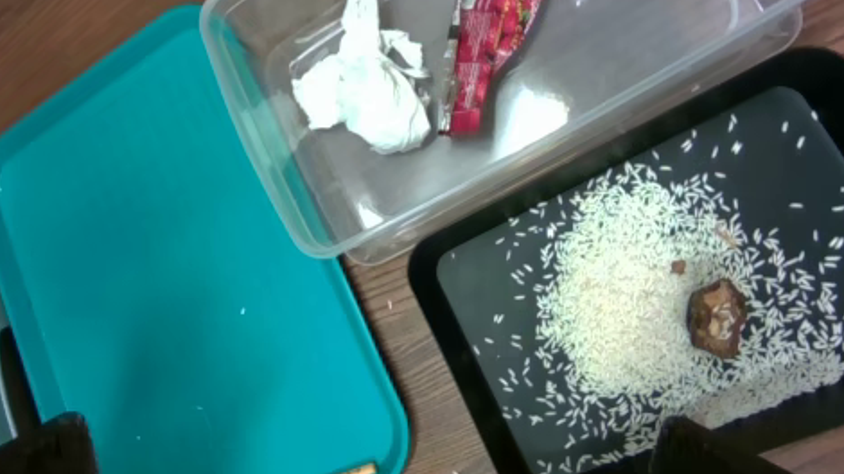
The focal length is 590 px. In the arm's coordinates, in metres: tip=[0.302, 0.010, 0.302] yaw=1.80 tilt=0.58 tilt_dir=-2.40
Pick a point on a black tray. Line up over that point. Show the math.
Black tray: pixel (819, 79)
Where the gripper would land: (512, 315)
Error right in the picture ~ 0.173 m
Error up in the picture ~ 0.140 m
Picture right, in the arm's axes = (cos(yaw), sin(yaw)) = (cos(1.80), sin(1.80)) = (-0.227, 0.974)
Picture up, in the arm's axes = (-sin(yaw), cos(yaw)) = (-0.974, -0.227)
Move = error right * picture right + error up * picture up = 0.173 * (-0.227, 0.974) + 0.140 * (-0.974, -0.227) = (-0.176, 0.137) m
Target = tip + move = (0.302, 0.010) + (-0.176, 0.137) = (0.126, 0.147) m
Distance to move = sqrt((-0.176)**2 + 0.137**2) = 0.223 m
Lined up to begin with (within 0.02 m)? 0.223 >= 0.02, so no
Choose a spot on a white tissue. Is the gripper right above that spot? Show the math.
White tissue: pixel (358, 90)
Where the gripper would land: (512, 315)
Error right in the picture ~ -0.097 m
Error up in the picture ~ 0.150 m
Picture right, in the arm's axes = (cos(yaw), sin(yaw)) = (cos(1.80), sin(1.80)) = (-0.227, 0.974)
Picture up, in the arm's axes = (-sin(yaw), cos(yaw)) = (-0.974, -0.227)
Move = error right * picture right + error up * picture up = -0.097 * (-0.227, 0.974) + 0.150 * (-0.974, -0.227) = (-0.124, -0.129) m
Target = tip + move = (0.302, 0.010) + (-0.124, -0.129) = (0.178, -0.119) m
Distance to move = sqrt((-0.124)**2 + (-0.129)**2) = 0.179 m
Lined up (within 0.02 m)? 0.179 >= 0.02, so no
